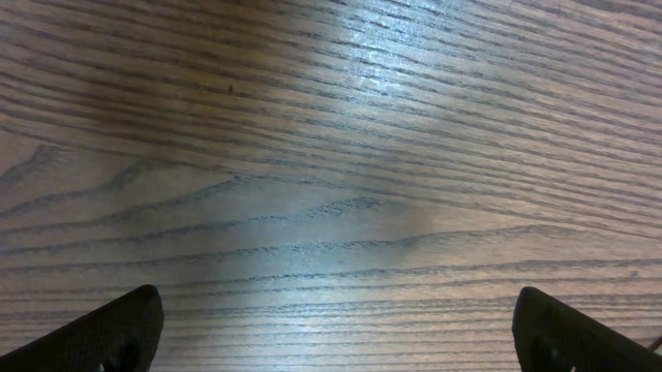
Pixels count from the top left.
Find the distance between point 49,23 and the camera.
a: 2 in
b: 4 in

b

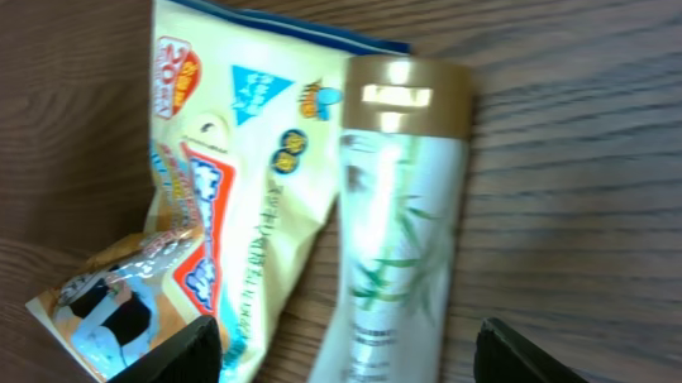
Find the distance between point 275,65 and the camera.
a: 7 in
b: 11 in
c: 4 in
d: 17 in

a

